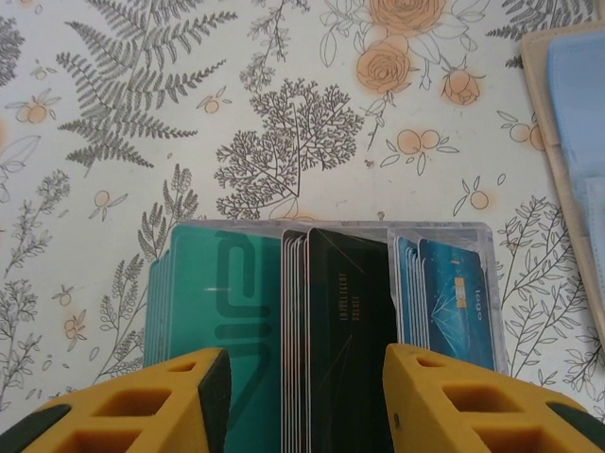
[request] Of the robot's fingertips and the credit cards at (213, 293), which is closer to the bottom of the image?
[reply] The robot's fingertips.
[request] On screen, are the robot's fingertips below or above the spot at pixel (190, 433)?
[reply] Above.
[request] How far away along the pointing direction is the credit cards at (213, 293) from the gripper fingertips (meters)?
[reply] About 0.021 meters.
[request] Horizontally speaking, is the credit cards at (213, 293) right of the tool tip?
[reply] No.
